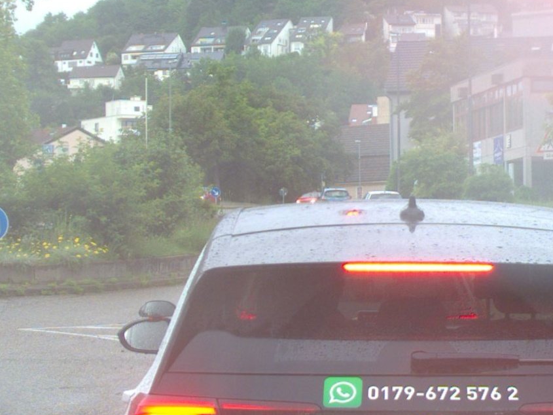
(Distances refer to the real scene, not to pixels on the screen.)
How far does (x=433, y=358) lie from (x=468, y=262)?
27 cm

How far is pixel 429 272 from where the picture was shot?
5.79 m

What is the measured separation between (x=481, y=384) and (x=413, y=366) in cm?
19

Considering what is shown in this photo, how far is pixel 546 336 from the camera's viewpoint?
577cm

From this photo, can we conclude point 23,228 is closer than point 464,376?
No

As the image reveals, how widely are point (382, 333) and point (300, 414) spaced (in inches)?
11.7

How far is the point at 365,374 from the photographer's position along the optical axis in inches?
227

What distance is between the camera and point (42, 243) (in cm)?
3756

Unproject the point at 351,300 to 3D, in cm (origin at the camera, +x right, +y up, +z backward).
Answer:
(19, -24, -584)

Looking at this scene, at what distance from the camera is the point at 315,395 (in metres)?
5.79

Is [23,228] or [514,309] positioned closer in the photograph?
[514,309]

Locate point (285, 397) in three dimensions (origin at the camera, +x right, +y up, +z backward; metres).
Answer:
(0.02, -0.49, -5.86)

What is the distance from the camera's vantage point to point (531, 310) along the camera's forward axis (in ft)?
18.9

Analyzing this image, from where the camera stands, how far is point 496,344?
5740mm

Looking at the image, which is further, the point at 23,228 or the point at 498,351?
the point at 23,228

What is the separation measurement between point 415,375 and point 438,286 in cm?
28

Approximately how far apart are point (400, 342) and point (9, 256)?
3067 cm

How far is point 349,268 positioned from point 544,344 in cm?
54

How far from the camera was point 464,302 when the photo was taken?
19.0ft

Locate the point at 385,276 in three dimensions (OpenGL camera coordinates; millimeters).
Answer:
(282, -179, -5834)

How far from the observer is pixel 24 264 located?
118 feet
